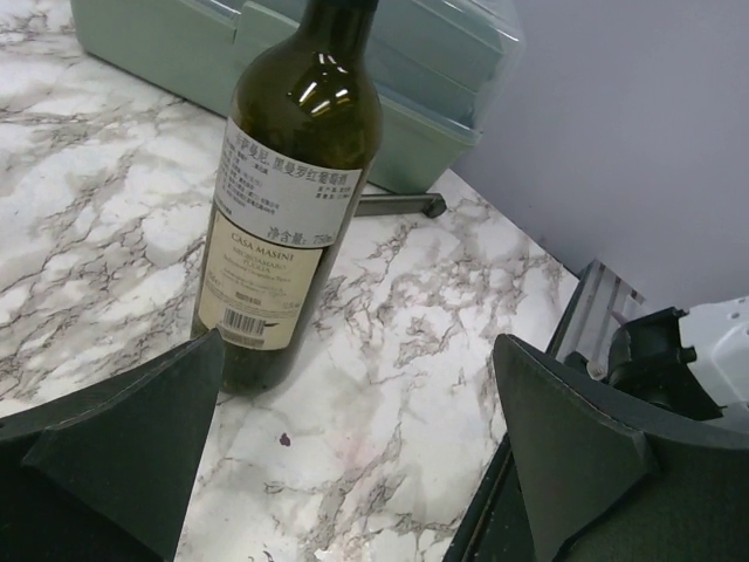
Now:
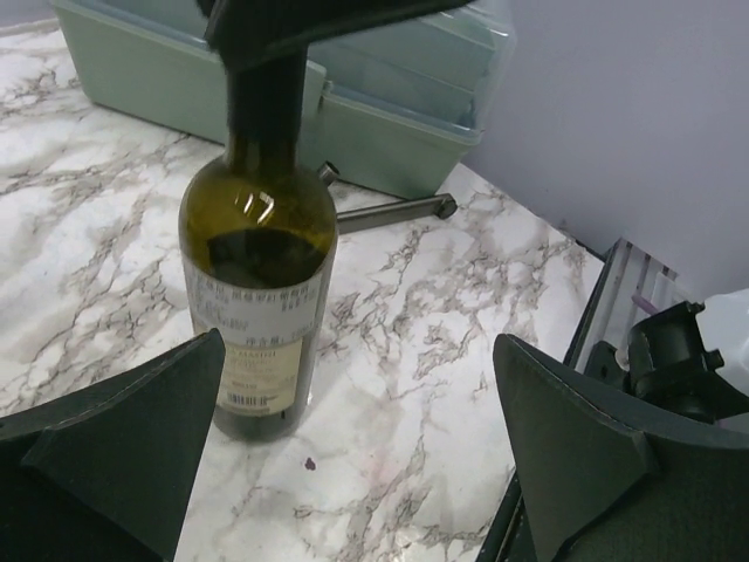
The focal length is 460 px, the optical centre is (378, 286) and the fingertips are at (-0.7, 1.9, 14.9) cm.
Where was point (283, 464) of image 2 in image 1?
[257, 437]
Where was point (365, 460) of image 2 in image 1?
[341, 442]
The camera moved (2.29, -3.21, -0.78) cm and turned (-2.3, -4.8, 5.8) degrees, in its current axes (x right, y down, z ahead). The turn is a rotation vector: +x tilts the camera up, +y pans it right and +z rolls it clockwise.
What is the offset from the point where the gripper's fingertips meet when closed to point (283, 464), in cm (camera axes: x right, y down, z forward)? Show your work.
Same point in image 1: (257, 437)
Lens distortion: small
Corrected for the turn = (257, 437) rotated by (2.3, 4.8, -5.8) degrees = (313, 424)
Parallax in y = 424 - 464 = -40 px
Pixels from centre = 424 - 286 = 138 px
Depth = (focal length × move down - pixels from centre × move ahead) / parallax = (460 × (-3.21) - 138 × (-0.78)) / (-40) = (-1476.6 - (-107.64)) / (-40) = -1368.96 / (-40) = 34.2 cm
Right of the camera = (x - centre x) × depth / focal length = (283 - 378) × 34.2 / 460 = -7.1 cm
Down from the camera = (y - centre y) × depth / focal length = (464 - 286) × 34.2 / 460 = 13.2 cm
Offset = (right, down, depth) - fingertips = (-7.1, 13.2, 34.2) - (-0.7, 1.9, 14.9) = (-6.4, 11.3, 19.3) cm
Is that point where the fingertips would close? no
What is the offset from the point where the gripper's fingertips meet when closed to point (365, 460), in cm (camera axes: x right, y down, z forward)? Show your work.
Same point in image 1: (341, 442)
Lens distortion: small
Corrected for the turn = (341, 442) rotated by (2.3, 4.8, -5.8) degrees = (395, 422)
Parallax in y = 422 - 460 = -38 px
Pixels from centre = 422 - 286 = 136 px
Depth = (focal length × move down - pixels from centre × move ahead) / parallax = (460 × (-3.21) - 136 × (-0.78)) / (-38) = (-1476.6 - (-106.08)) / (-38) = -1370.52 / (-38) = 36.1 cm
Right of the camera = (x - centre x) × depth / focal length = (365 - 378) × 36.1 / 460 = -1.0 cm
Down from the camera = (y - centre y) × depth / focal length = (460 - 286) × 36.1 / 460 = 13.7 cm
Offset = (right, down, depth) - fingertips = (-1.0, 13.7, 36.1) - (-0.7, 1.9, 14.9) = (-0.3, 11.8, 21.2) cm
Is that point where the fingertips would close? no
